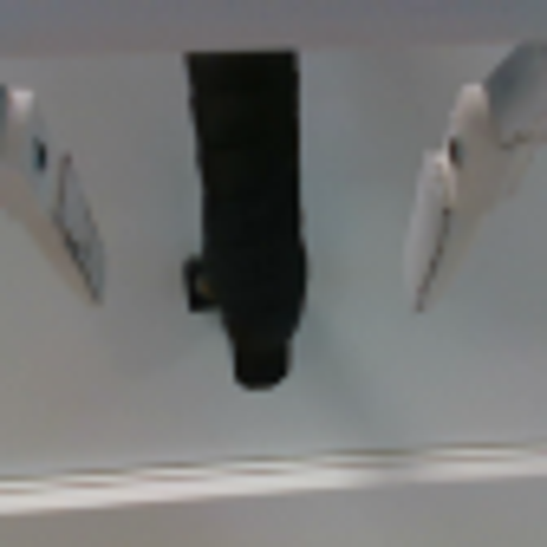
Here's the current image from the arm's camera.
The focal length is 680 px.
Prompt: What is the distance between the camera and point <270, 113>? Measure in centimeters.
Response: about 17.8 centimeters

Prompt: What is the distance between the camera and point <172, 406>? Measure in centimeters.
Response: about 31.0 centimeters

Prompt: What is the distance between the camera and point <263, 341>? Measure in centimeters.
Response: about 21.0 centimeters

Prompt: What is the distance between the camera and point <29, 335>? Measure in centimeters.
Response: about 28.8 centimeters

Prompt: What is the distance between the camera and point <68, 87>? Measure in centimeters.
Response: about 24.0 centimeters

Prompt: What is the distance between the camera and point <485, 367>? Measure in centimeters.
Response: about 30.7 centimeters

